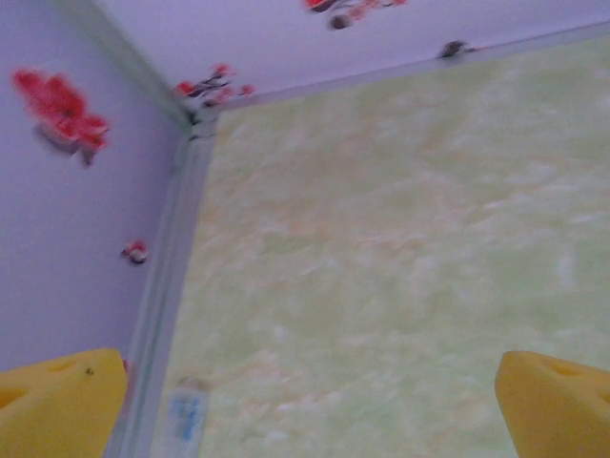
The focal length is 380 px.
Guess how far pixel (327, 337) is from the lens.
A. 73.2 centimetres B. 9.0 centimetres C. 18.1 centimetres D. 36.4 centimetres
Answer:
D
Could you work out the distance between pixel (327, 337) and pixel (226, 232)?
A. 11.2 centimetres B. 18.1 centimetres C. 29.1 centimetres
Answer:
B
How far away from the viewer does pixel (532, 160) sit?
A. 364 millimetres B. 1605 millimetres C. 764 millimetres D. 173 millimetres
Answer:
A
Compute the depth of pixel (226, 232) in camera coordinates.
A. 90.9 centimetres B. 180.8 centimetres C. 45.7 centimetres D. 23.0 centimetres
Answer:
C
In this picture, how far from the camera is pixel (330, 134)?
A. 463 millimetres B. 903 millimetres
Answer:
A
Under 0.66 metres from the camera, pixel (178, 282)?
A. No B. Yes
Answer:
B
